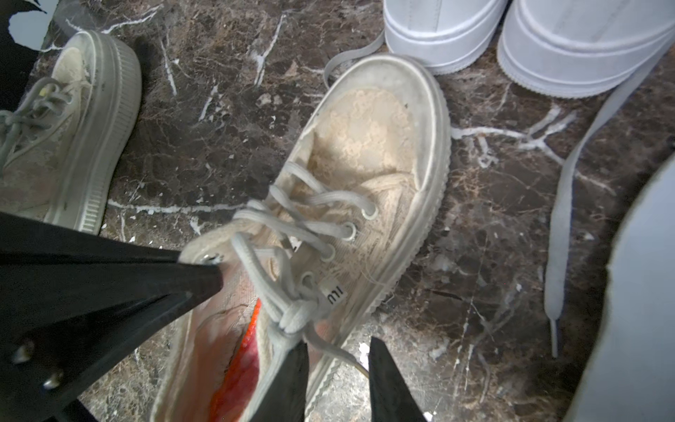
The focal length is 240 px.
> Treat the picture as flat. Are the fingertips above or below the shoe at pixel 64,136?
below
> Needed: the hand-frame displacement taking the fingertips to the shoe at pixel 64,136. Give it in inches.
left 10.7, up 1.9, forward 7.1
